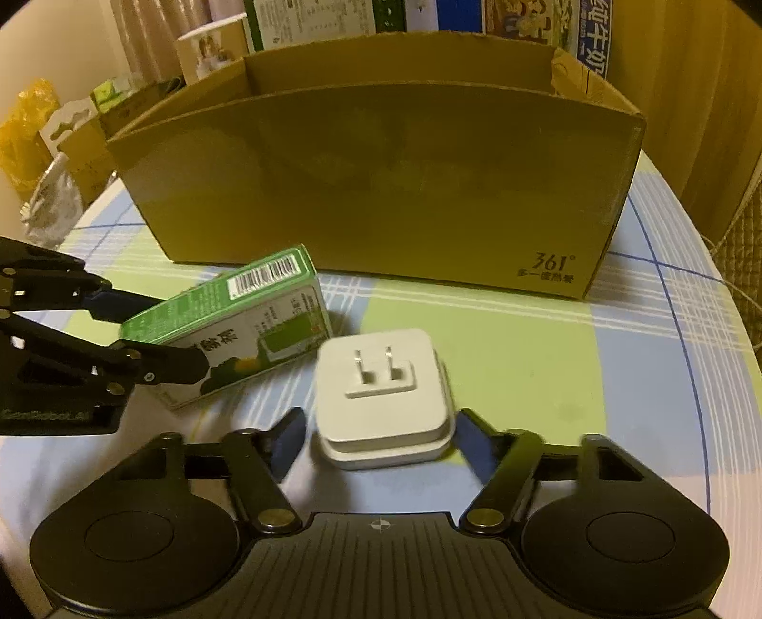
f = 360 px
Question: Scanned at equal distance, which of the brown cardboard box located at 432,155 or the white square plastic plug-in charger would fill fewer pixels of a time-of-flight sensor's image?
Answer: The white square plastic plug-in charger.

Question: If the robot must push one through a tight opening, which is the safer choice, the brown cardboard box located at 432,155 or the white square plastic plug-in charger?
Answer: The white square plastic plug-in charger.

